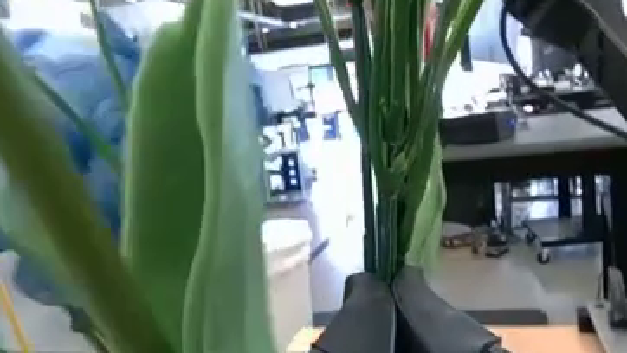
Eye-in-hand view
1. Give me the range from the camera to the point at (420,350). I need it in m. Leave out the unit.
0.076
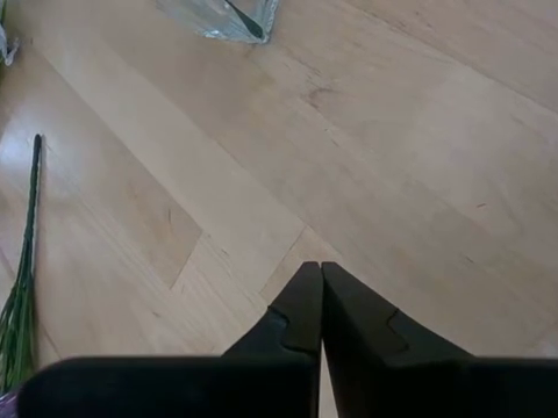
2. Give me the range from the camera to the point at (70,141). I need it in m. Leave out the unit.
0.298
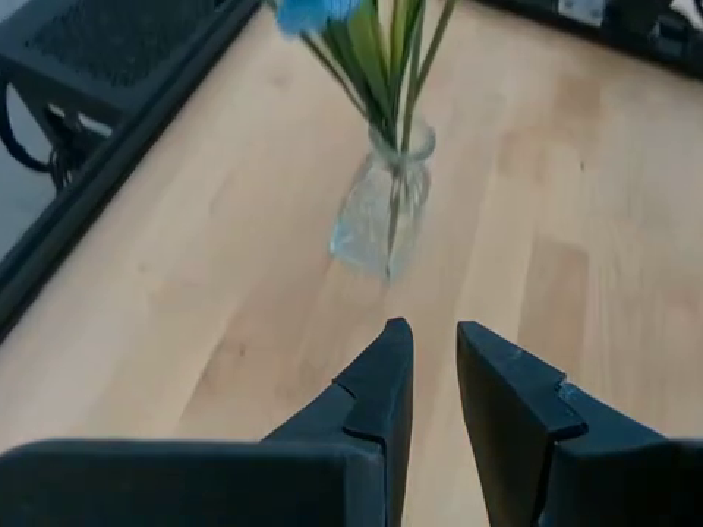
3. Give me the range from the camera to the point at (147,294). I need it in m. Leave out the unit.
0.322
